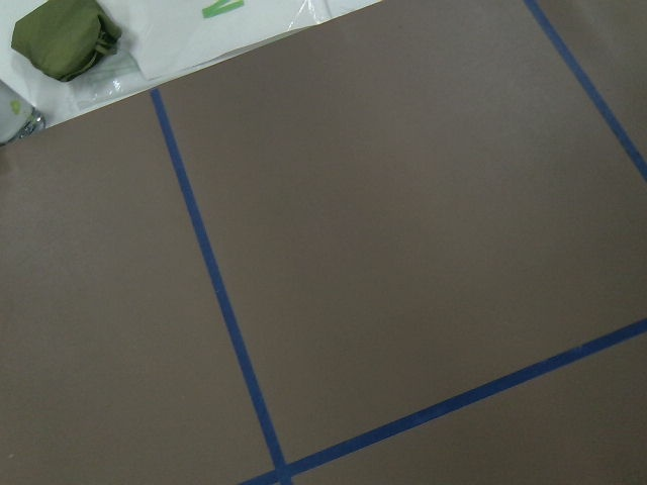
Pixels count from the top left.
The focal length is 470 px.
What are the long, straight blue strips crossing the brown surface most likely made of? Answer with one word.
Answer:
Tape
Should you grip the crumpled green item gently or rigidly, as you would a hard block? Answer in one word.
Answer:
Gently
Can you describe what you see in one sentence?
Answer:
I see a plain brown surface marked with blue lines, with a crumpled dark green fabric item, a white plastic sheet or bag and part of a clear object at the upper left.
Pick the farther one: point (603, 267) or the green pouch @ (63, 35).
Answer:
the green pouch @ (63, 35)
